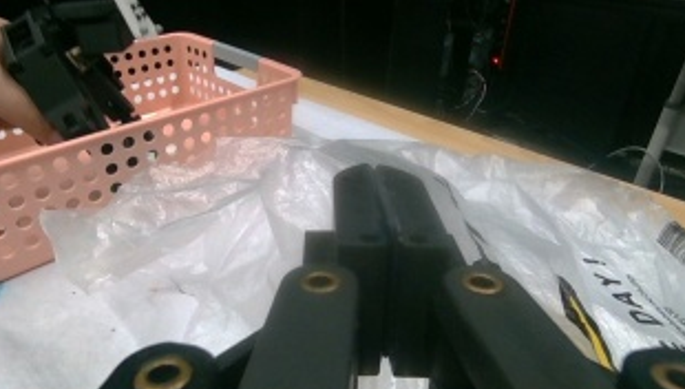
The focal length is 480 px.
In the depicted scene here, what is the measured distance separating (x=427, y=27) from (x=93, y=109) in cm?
140.6

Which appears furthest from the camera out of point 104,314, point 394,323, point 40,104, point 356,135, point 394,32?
point 394,32

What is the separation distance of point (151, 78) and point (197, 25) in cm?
62.3

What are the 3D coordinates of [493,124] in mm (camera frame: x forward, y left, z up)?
(1904, -597, 275)

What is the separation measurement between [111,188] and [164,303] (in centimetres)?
9.5

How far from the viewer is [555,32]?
167.8 cm

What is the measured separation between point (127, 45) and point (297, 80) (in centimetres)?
13.6

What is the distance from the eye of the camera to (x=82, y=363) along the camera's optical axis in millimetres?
250

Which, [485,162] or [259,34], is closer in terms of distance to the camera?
[485,162]

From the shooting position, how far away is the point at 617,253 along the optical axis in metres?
0.299

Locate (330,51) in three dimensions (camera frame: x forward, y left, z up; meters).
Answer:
(1.427, 0.037, 0.424)

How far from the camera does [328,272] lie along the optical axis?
75 millimetres

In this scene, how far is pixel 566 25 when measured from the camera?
5.389ft

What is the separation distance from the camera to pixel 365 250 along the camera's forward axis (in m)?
0.080

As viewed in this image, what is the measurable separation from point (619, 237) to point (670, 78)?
139.3cm

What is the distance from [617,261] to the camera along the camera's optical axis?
295mm

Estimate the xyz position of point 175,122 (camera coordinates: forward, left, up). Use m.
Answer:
(0.341, 0.120, 0.051)

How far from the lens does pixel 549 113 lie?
177.6 centimetres

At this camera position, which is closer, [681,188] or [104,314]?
[104,314]

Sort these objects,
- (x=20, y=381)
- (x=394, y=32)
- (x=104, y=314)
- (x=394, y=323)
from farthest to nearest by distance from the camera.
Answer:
1. (x=394, y=32)
2. (x=104, y=314)
3. (x=20, y=381)
4. (x=394, y=323)

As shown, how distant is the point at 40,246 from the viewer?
306 millimetres

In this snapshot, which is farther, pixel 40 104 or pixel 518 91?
pixel 518 91

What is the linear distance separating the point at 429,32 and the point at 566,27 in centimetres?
48.1
